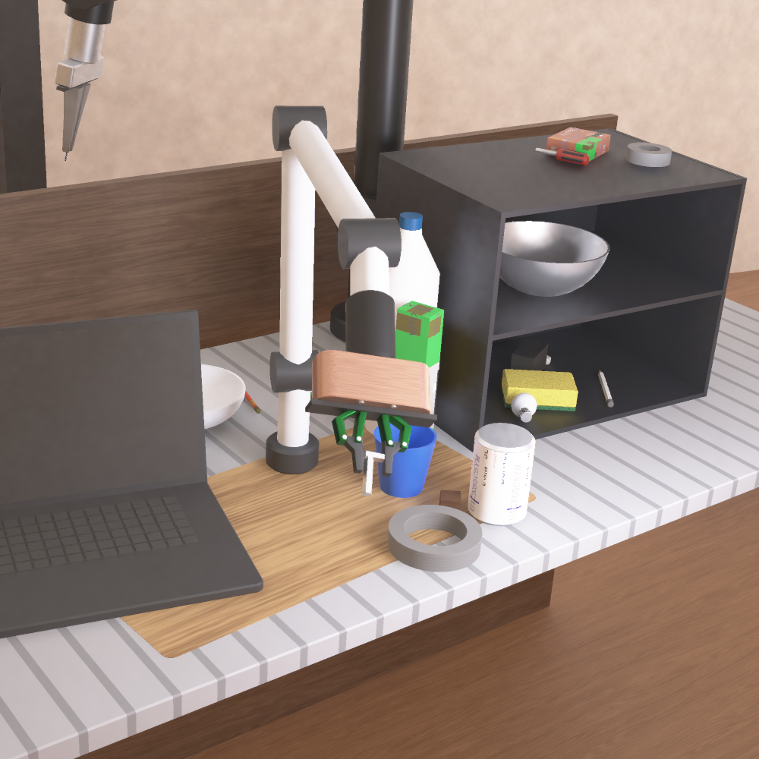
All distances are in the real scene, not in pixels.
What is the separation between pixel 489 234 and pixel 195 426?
44.5 centimetres

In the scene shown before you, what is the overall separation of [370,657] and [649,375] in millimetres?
984

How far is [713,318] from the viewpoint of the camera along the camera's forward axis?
1947 mm

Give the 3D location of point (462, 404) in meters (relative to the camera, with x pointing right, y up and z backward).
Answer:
(0.114, -0.034, -1.786)

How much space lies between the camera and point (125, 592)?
4.647ft

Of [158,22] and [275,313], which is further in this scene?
[158,22]

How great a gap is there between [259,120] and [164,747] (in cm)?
218.8

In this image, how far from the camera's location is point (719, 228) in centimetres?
190.6

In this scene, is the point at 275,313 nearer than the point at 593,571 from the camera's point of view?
Yes

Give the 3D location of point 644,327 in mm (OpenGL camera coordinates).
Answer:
(423, 83, -2080)

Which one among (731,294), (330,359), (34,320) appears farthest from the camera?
(731,294)

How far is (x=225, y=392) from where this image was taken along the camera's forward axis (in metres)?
1.857

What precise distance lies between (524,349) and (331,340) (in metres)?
0.318

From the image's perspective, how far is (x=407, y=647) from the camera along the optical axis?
2758 mm

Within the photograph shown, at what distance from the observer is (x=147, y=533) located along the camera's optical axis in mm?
1524

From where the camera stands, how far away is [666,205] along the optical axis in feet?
6.529

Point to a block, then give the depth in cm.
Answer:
(530,356), 197.9 cm

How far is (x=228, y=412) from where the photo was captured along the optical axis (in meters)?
1.766

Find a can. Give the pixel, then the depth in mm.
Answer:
(501, 473), 1578 mm
